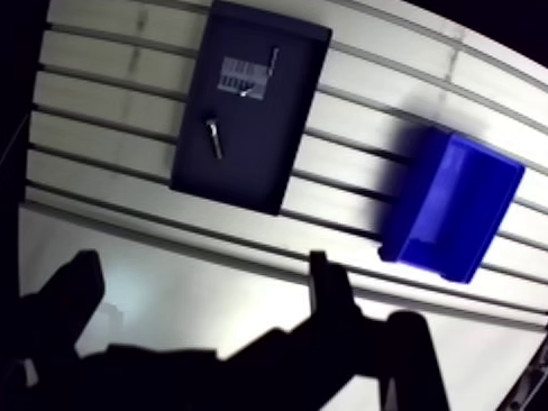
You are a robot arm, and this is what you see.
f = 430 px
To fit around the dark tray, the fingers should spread 12.7 cm.
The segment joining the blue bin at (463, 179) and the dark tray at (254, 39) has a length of 29.3 cm.
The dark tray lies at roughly 42.7 cm from the camera.
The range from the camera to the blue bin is 48.9 cm.
